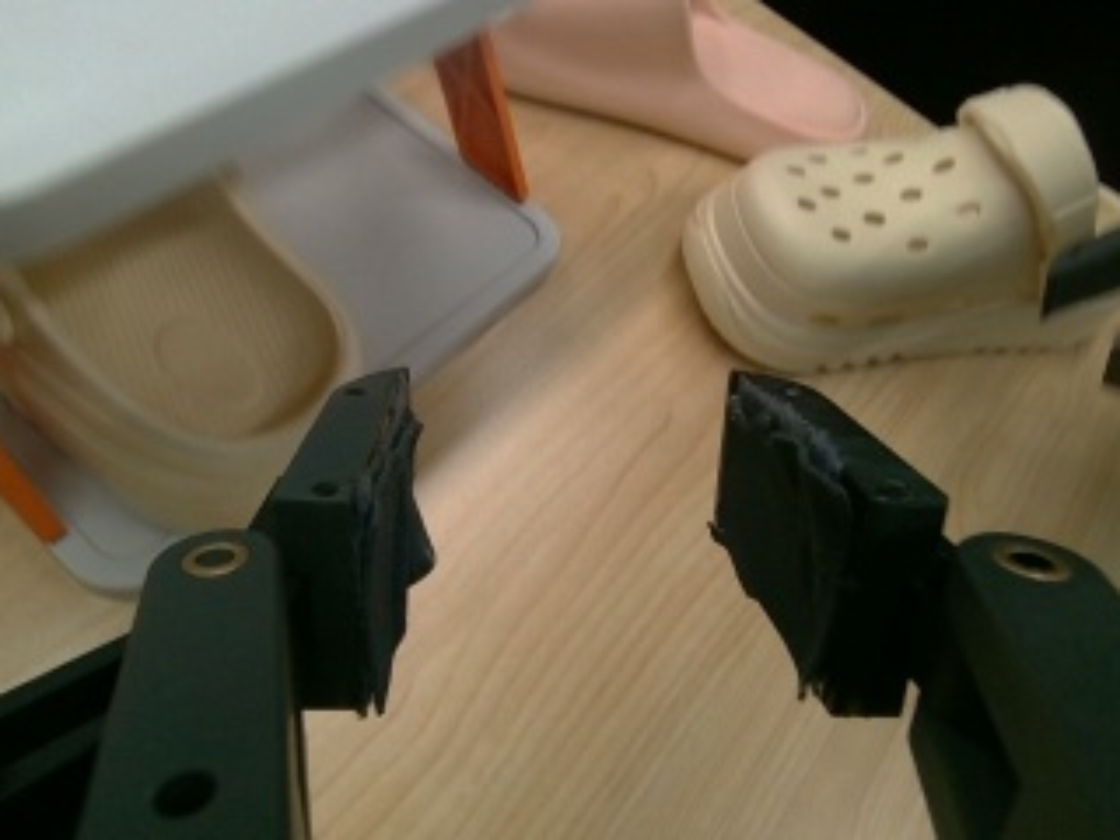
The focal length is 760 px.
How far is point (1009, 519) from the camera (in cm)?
34.2
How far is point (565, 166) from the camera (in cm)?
39.2
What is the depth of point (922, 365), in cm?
37.9
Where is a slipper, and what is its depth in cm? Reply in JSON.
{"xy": [873, 250], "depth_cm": 31.2}
